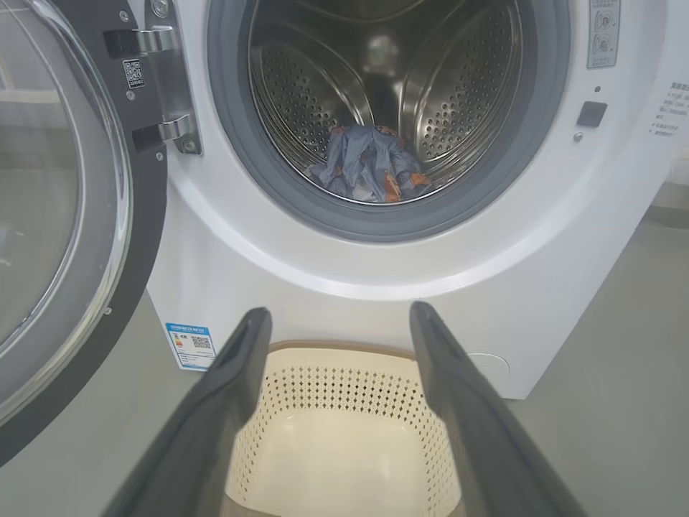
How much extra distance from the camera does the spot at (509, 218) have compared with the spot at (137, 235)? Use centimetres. About 6.0 centimetres
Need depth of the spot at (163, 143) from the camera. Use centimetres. About 32.1 centimetres
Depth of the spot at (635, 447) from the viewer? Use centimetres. About 51.4 centimetres
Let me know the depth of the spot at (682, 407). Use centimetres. About 57.1 centimetres
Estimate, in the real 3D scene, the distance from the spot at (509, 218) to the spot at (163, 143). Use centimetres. About 35.9 centimetres
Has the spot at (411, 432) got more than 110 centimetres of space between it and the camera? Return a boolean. False
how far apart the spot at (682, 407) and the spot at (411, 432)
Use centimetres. About 48.3 centimetres
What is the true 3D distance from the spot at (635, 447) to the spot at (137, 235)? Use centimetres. About 72.9 centimetres
